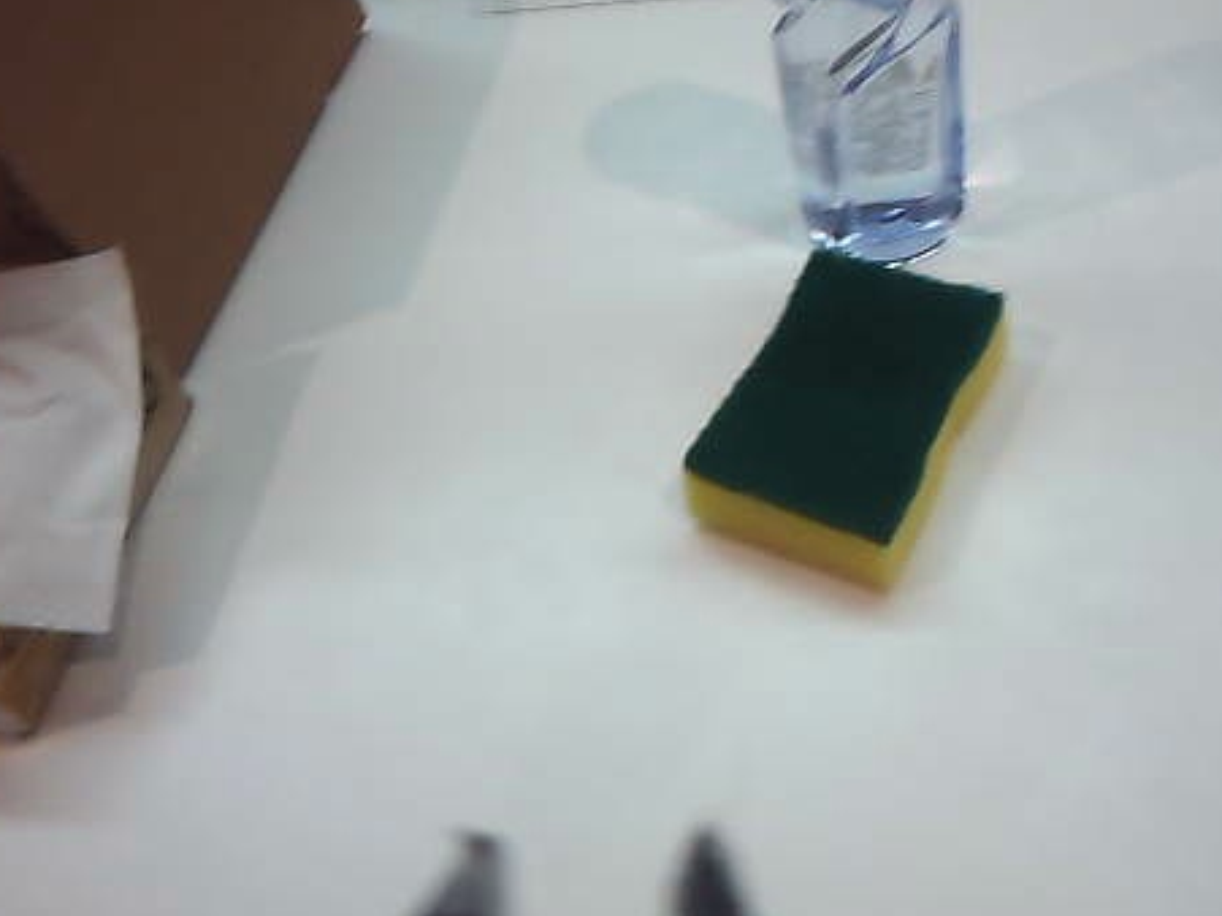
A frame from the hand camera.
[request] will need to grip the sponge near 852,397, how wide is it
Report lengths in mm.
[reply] 70 millimetres.
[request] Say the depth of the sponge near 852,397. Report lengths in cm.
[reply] 38.7 centimetres.
